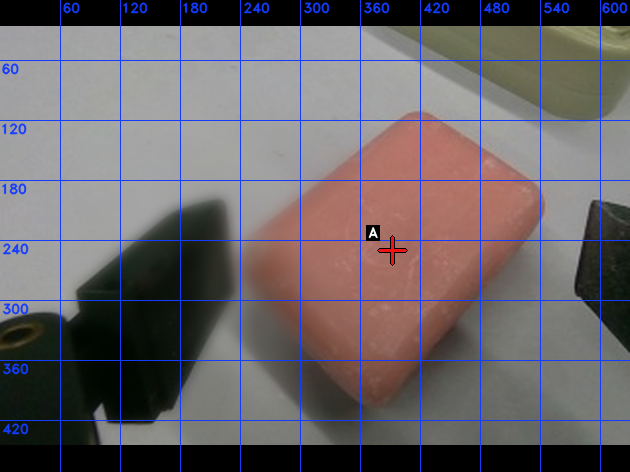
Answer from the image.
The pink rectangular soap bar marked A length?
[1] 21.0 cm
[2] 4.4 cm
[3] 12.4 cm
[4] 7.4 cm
[4] 7.4 cm
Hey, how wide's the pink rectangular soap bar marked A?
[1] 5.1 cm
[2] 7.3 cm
[1] 5.1 cm
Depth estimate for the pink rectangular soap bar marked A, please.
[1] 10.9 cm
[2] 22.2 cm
[1] 10.9 cm
